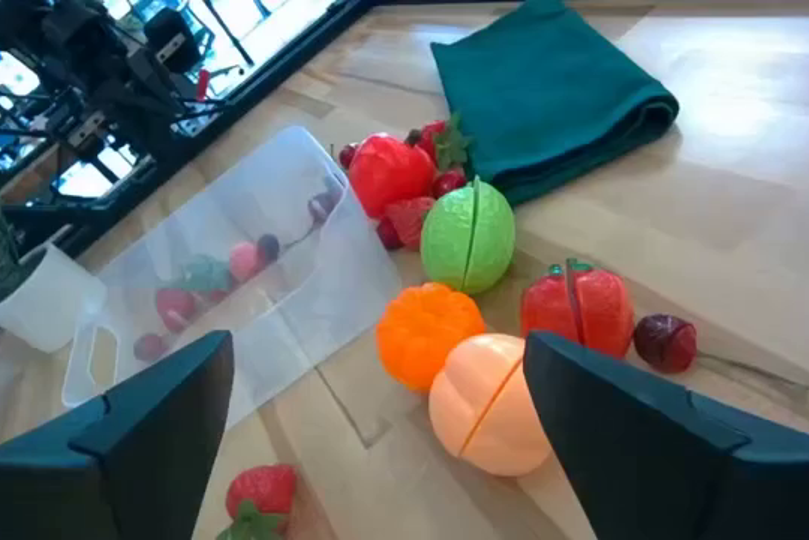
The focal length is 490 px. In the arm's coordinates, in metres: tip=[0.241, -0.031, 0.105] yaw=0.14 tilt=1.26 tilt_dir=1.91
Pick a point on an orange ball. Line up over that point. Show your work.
Orange ball: pixel (427, 333)
Spot straight below the gripper: (546, 527)
Offset right in the picture ≈ -0.022 m
Offset up in the picture ≈ 0.077 m
Picture right, in the arm's axes = (cos(yaw), sin(yaw)) = (cos(0.14), sin(0.14)) = (0.990, 0.140)
Picture up, in the arm's axes = (-sin(yaw), cos(yaw)) = (-0.140, 0.990)
Move = offset right · picture right + offset up · picture up = -0.022 · (0.990, 0.140) + 0.077 · (-0.140, 0.990) = (-0.033, 0.073) m
Target = tip + move = (0.241, -0.031) + (-0.033, 0.073) = (0.208, 0.042) m
Distance to move = √((-0.033)² + 0.073²) = 0.080 m
Lined up already (within 0.02 m)? 0.080 ≥ 0.02, so no
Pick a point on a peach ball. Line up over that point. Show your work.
Peach ball: pixel (492, 404)
Spot straight below the gripper: (546, 527)
Offset right in the picture ≈ 0.002 m
Offset up in the picture ≈ 0.026 m
Picture right, in the arm's axes = (cos(yaw), sin(yaw)) = (cos(0.14), sin(0.14)) = (0.990, 0.140)
Picture up, in the arm's axes = (-sin(yaw), cos(yaw)) = (-0.140, 0.990)
Move = offset right · picture right + offset up · picture up = 0.002 · (0.990, 0.140) + 0.026 · (-0.140, 0.990) = (-0.002, 0.026) m
Target = tip + move = (0.241, -0.031) + (-0.002, 0.026) = (0.239, -0.005) m
Distance to move = √((-0.002)² + 0.026²) = 0.026 m
Lined up already (within 0.02 m)? 0.026 ≥ 0.02, so no
